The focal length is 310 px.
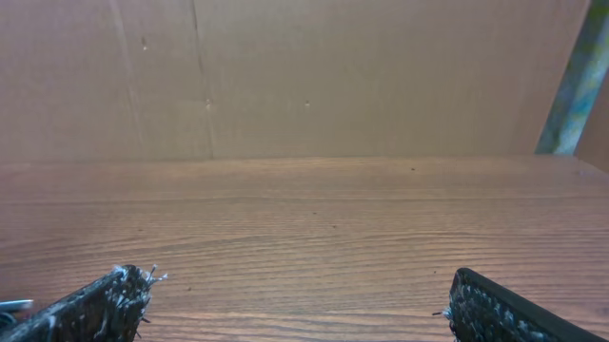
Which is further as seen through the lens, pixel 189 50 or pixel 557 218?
pixel 189 50

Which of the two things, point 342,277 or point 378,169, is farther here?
point 378,169

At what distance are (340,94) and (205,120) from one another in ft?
0.88

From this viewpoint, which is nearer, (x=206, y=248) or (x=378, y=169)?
(x=206, y=248)

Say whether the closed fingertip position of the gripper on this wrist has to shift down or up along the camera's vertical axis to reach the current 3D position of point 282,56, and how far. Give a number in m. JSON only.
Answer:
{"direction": "up", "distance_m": 0.240}

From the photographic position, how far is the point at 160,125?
0.61 metres

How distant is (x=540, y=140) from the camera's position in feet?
2.06

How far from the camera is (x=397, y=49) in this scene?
555 millimetres

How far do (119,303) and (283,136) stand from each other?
0.55 meters

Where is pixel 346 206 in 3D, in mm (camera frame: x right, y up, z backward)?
(68, -56, -469)

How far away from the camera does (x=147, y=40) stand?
54.9 centimetres

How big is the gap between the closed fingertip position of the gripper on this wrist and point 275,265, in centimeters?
27.8

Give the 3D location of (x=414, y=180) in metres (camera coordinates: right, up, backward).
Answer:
(0.196, -0.020, -0.537)

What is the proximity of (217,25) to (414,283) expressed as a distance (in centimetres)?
50.7

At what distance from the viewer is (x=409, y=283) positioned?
0.33m

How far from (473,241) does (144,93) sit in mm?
604

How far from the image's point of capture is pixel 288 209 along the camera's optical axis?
1.526 ft

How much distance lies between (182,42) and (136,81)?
0.389 ft

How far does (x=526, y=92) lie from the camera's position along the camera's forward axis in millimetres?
586

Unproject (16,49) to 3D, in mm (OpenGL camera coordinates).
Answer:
(-517, 217, -556)

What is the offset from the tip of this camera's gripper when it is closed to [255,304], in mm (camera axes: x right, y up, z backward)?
(-47, -102, -217)

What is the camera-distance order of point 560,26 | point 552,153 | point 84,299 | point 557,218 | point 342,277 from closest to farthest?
point 84,299 < point 342,277 < point 557,218 < point 560,26 < point 552,153

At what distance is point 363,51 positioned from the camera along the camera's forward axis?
0.56 meters

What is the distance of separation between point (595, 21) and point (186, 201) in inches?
29.93

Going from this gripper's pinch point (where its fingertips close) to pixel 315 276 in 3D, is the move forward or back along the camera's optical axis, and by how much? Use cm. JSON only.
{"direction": "forward", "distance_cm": 24.9}

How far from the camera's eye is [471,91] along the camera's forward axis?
58.6 cm

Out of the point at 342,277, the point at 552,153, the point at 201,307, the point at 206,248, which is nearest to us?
the point at 201,307
